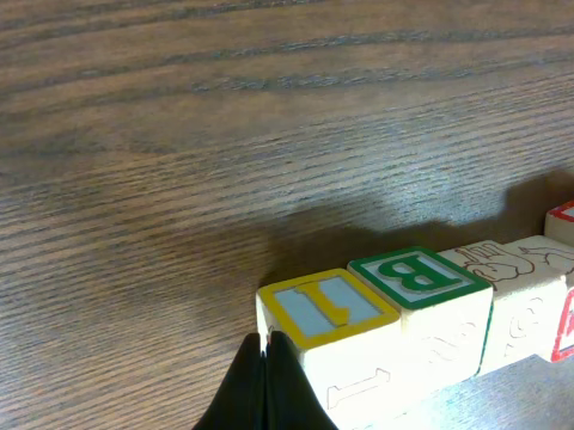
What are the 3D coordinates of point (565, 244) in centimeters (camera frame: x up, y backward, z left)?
(-1.1, -15.0, -10.5)

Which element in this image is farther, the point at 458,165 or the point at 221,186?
the point at 458,165

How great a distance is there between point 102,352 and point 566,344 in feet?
0.48

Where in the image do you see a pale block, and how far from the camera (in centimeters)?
(518,265), 12.9 centimeters

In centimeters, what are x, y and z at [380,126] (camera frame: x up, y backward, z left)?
(2.6, -11.4, -2.7)

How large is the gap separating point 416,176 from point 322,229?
0.117ft

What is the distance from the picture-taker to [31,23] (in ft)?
0.24

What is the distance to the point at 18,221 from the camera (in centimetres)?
8.4

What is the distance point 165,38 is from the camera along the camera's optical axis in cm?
8.5

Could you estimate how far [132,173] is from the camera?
0.09 metres

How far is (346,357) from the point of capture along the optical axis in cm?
9.5

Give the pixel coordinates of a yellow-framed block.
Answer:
[328,313]

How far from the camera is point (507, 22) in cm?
12.0

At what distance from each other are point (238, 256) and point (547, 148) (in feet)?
0.39

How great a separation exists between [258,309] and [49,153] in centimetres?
6.8

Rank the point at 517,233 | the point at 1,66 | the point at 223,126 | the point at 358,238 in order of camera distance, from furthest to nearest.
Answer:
the point at 517,233 > the point at 358,238 > the point at 223,126 > the point at 1,66

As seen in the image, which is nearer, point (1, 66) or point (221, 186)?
point (1, 66)

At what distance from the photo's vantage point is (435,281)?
0.370 feet

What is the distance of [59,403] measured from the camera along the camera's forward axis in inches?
3.97
